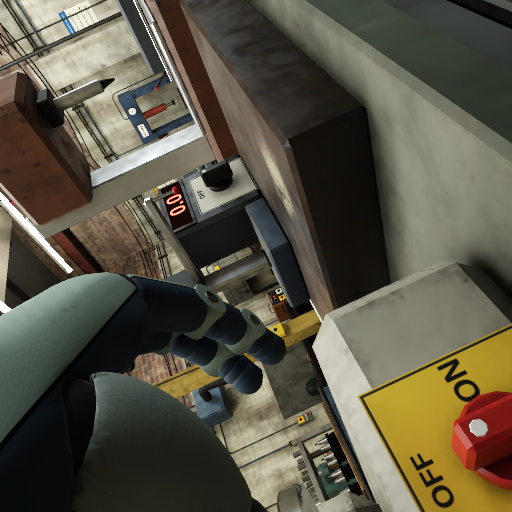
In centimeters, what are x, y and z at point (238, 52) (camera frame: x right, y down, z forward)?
(-1.5, -17.7, 40.6)

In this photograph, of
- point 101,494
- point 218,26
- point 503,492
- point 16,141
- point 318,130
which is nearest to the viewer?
point 101,494

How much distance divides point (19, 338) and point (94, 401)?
0.016m

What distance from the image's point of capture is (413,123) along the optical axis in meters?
0.250

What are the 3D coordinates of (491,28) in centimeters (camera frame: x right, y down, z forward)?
(14.3, -13.8, 28.2)

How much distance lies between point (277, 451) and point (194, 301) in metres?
6.078

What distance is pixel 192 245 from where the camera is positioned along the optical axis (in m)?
0.635

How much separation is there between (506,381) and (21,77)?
85.6cm

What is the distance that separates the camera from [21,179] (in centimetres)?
79.2

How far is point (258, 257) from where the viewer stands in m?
0.620

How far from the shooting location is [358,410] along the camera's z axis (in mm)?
215

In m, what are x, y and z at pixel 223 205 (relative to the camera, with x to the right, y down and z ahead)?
(-0.044, -0.068, 0.628)

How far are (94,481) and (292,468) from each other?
603.3cm

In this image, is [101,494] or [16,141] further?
[16,141]

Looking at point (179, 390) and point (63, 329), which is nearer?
point (63, 329)

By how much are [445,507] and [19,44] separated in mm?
7262

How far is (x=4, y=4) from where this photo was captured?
18.727 feet

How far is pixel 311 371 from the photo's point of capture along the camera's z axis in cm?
625.6

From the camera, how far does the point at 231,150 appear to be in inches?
31.99

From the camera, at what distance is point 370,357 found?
220 millimetres

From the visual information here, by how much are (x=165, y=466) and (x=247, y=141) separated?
1.528ft

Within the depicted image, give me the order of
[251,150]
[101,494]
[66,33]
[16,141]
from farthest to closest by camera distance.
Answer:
[66,33], [16,141], [251,150], [101,494]
